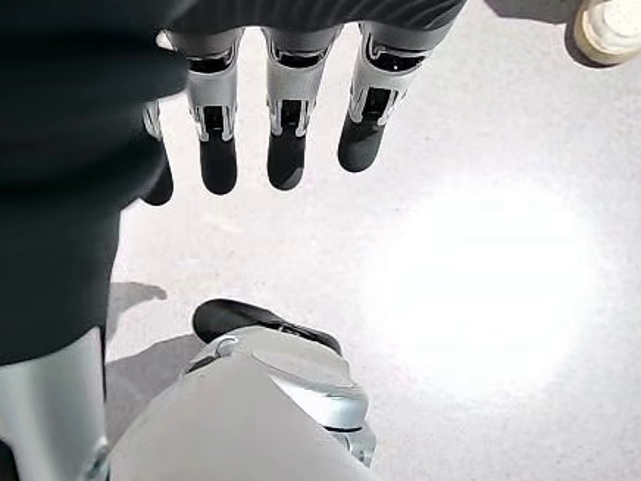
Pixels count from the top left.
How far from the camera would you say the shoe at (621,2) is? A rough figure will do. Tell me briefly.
Roughly 23 inches from the viewpoint.
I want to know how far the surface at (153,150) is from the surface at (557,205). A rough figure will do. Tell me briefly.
24 inches
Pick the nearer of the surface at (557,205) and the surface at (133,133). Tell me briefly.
That would be the surface at (133,133).
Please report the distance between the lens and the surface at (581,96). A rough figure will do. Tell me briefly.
It's 24 inches away.
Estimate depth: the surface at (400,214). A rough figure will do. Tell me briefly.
The surface at (400,214) sits about 23 inches away.
